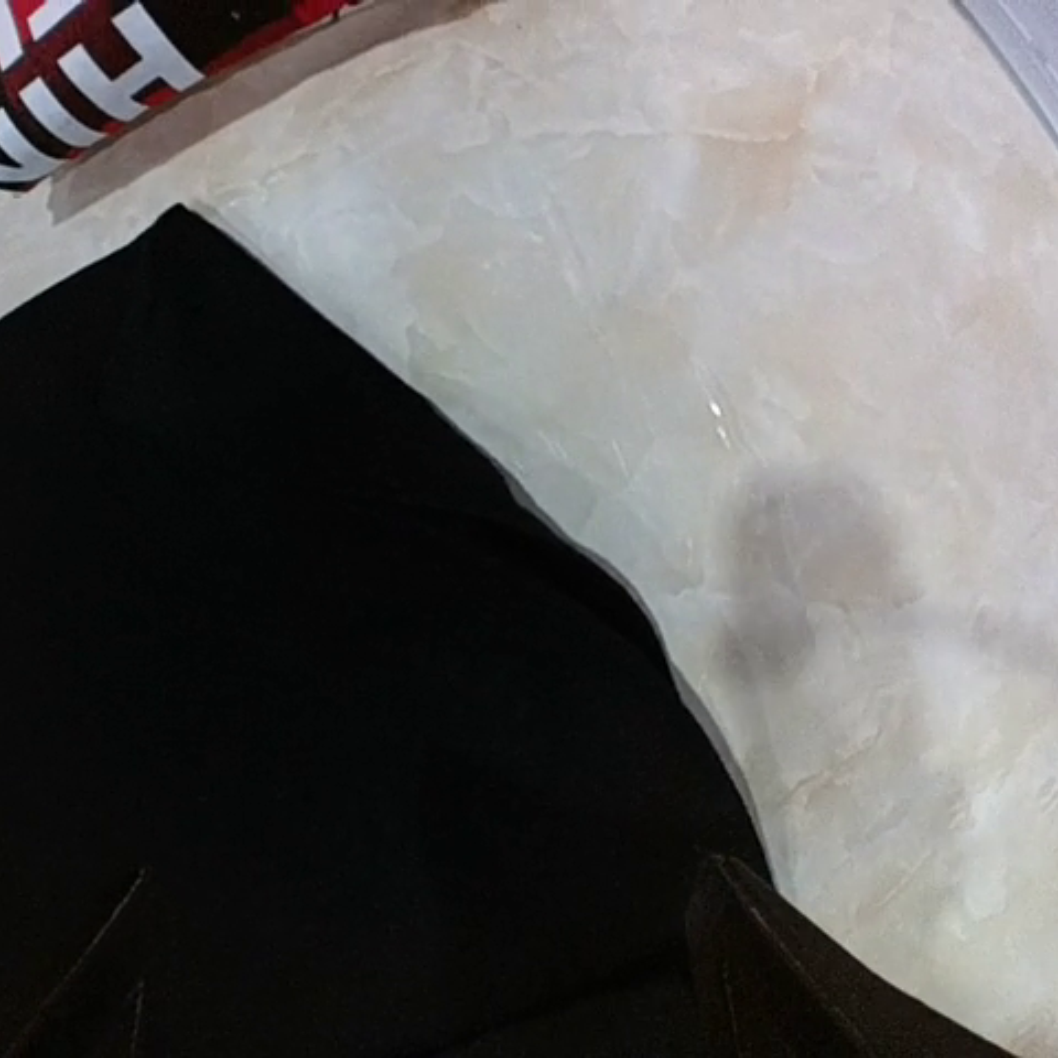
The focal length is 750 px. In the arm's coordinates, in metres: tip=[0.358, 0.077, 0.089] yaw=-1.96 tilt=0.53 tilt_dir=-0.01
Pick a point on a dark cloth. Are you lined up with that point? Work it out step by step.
Dark cloth: at (170, 706)
Spot straight below the gripper: (498, 773)
Gap right in the picture ≈ -0.085 m
Gap up in the picture ≈ 0.013 m
Picture right, in the arm's axes = (cos(yaw), sin(yaw)) = (cos(-1.96), sin(-1.96)) = (-0.379, -0.925)
Picture up, in the arm's axes = (-sin(yaw), cos(yaw)) = (0.925, -0.379)
Move = gap right × picture right + gap up × picture up = -0.085 × (-0.379, -0.925) + 0.013 × (0.925, -0.379) = (0.044, 0.074) m
Target = tip + move = (0.358, 0.077) + (0.044, 0.074) = (0.402, 0.151) m
Distance to move = √(0.044² + 0.074²) = 0.086 m
Lined up (within 0.02 m)? 0.086 ≥ 0.02, so no
